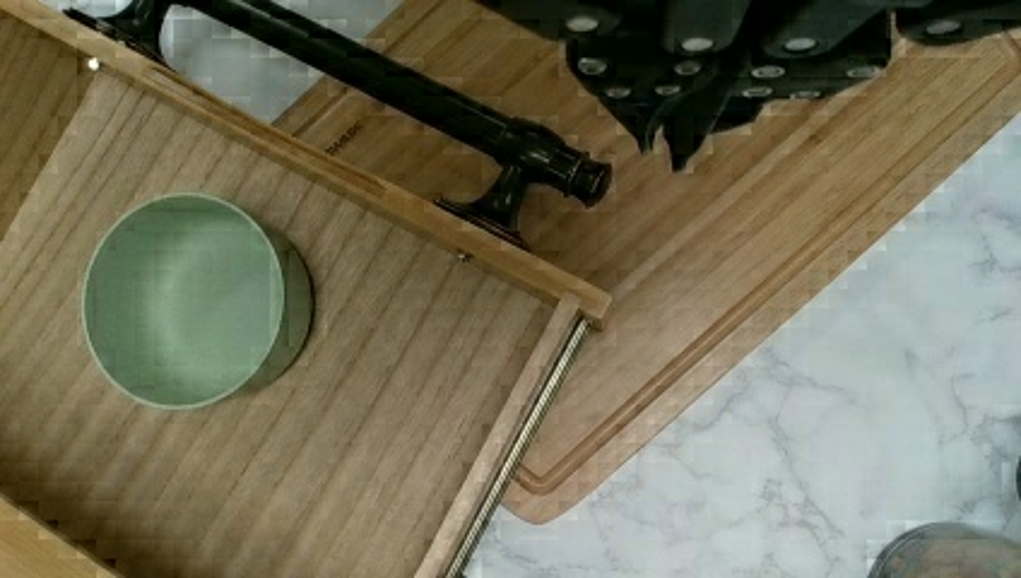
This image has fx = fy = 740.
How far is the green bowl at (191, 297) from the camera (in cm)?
40.8
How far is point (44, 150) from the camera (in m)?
0.457
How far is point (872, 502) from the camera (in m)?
0.409
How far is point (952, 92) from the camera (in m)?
0.424
